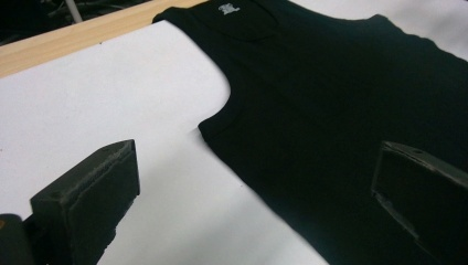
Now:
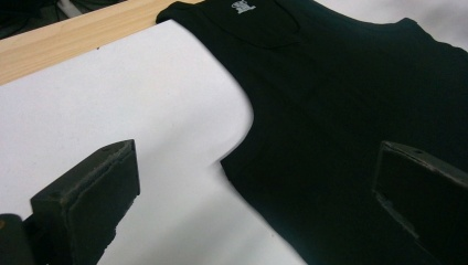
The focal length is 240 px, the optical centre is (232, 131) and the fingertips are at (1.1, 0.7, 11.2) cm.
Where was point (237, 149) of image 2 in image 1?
[214, 117]
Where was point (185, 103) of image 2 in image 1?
[172, 83]
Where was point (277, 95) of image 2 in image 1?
[253, 76]
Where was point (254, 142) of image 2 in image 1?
[230, 112]
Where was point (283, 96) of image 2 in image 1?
[258, 77]
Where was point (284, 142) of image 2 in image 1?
[256, 113]
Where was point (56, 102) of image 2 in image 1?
[63, 84]
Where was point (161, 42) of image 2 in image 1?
[155, 37]
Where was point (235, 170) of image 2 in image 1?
[212, 133]
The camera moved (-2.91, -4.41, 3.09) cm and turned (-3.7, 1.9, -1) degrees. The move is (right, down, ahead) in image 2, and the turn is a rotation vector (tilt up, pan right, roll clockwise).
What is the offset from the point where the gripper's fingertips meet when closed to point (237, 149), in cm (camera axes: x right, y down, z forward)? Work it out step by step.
Same point in image 1: (214, 117)
Lens distortion: small
Without the rotation = (214, 117) rotated by (3.7, -1.9, 1) degrees = (206, 101)
Parallax in y = 101 - 149 = -48 px
Pixels from centre = 101 - 131 = -30 px
Depth = (focal length × move down - pixels from centre × move ahead) / parallax = (240 × (-4.41) - (-30) × 3.09) / (-48) = (-1058.4 - (-92.7)) / (-48) = -965.7 / (-48) = 20.1 cm
Right of the camera = (x - centre x) × depth / focal length = (237 - 232) × 20.1 / 240 = 0.4 cm
Down from the camera = (y - centre y) × depth / focal length = (149 - 131) × 20.1 / 240 = 1.5 cm
From the fingertips = (right, down, depth) - fingertips = (0.4, 1.5, 20.1) - (1.1, 0.7, 11.2) = (-0.7, 0.8, 8.9) cm
Is that point where the fingertips would close? no
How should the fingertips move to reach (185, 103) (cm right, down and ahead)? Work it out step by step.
Same point in image 1: (172, 83)
Lens distortion: small
Without the rotation = (172, 83) rotated by (3.7, -1.9, 1) degrees = (163, 65)
Parallax in y = 65 - 103 = -38 px
Pixels from centre = 65 - 131 = -66 px
Depth = (focal length × move down - pixels from centre × move ahead) / parallax = (240 × (-4.41) - (-66) × 3.09) / (-38) = (-1058.4 - (-203.94)) / (-38) = -854.46 / (-38) = 22.5 cm
Right of the camera = (x - centre x) × depth / focal length = (185 - 232) × 22.5 / 240 = -4.4 cm
Down from the camera = (y - centre y) × depth / focal length = (103 - 131) × 22.5 / 240 = -2.6 cm
From the fingertips = (right, down, depth) - fingertips = (-4.4, -2.6, 22.5) - (1.1, 0.7, 11.2) = (-5.5, -3.3, 11.3) cm
Is that point where the fingertips would close? no
